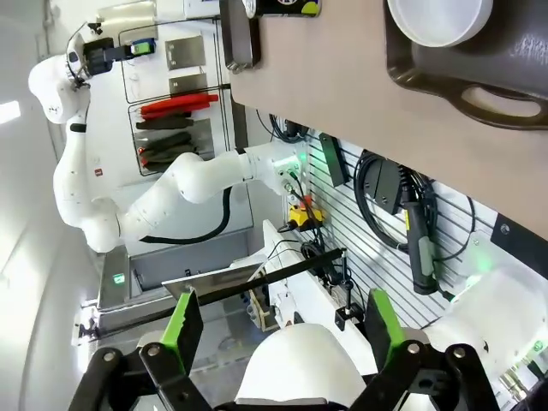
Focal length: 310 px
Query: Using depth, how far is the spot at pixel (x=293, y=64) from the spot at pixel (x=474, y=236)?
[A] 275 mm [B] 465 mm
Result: [B] 465 mm
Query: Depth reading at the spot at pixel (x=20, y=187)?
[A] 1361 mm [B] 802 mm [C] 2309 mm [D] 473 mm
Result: [C] 2309 mm
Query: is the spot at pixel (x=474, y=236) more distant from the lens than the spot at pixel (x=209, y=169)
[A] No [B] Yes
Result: [A] No
